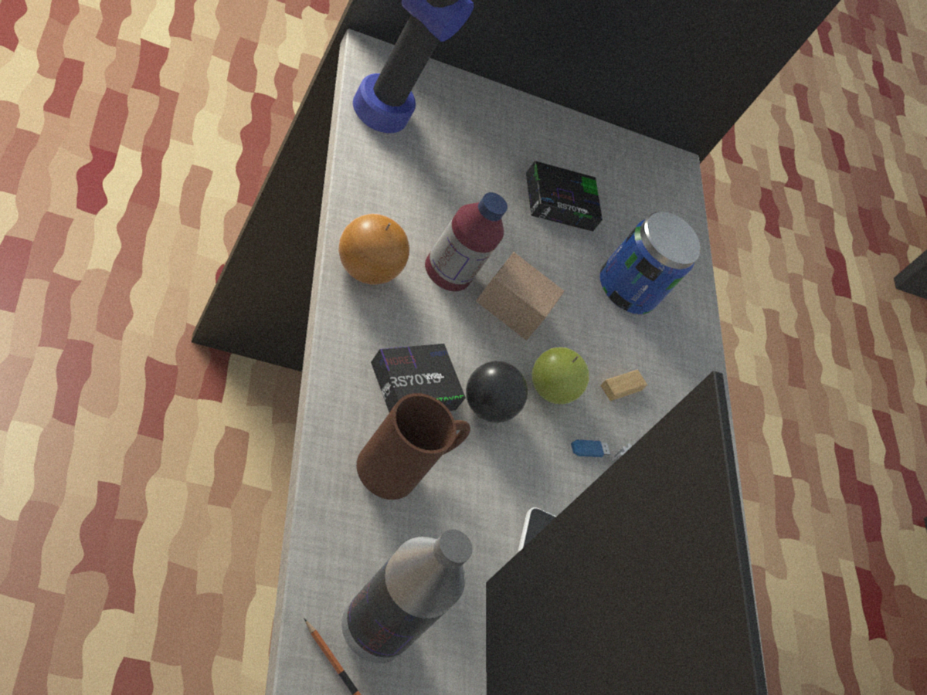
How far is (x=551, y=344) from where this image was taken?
4.849 ft

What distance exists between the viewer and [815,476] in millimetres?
2670

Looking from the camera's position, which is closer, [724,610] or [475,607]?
[724,610]

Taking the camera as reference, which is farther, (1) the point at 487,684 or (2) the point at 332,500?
(2) the point at 332,500

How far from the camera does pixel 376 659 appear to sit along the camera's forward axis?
1155 mm

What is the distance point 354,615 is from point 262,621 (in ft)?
2.864

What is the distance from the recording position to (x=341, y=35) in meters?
1.642

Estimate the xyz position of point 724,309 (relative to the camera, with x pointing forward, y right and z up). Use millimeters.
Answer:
(2841, 587, 86)

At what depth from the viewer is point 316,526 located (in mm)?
1213

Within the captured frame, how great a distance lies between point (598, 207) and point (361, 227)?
37.7 centimetres

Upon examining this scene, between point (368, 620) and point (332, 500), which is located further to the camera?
point (332, 500)

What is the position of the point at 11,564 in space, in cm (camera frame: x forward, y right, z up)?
(184.9, -66.2, -31.8)

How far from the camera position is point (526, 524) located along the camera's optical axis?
131.0 centimetres

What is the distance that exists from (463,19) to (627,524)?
0.732m

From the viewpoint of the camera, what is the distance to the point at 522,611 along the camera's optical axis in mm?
1061

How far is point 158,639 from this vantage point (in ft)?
6.167

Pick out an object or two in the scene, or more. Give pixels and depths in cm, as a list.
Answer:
- bottle [406,596]: 106.3 cm
- jar [650,262]: 149.0 cm

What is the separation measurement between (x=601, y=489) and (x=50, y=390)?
1298mm
